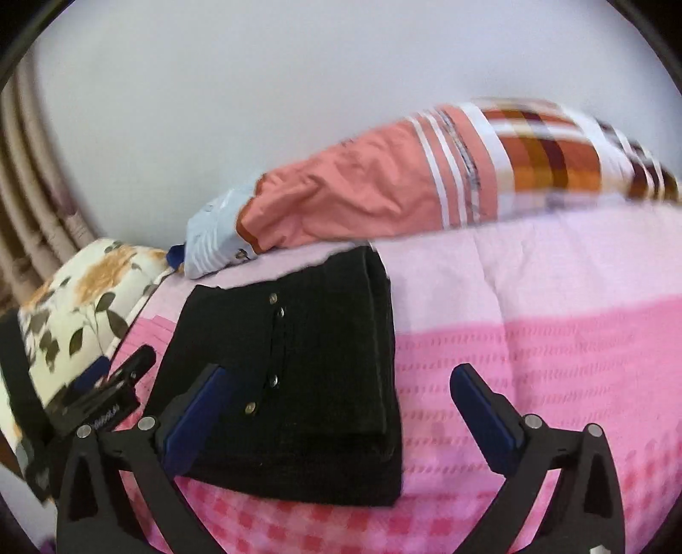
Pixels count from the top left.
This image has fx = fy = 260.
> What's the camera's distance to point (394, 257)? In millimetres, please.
295 mm
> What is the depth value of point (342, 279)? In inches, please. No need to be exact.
8 in
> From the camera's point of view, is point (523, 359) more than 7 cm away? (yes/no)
Yes
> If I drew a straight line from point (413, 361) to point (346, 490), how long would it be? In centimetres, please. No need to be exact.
11 cm
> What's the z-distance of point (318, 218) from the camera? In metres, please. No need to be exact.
0.35 m
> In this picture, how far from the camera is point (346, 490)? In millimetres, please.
122 mm
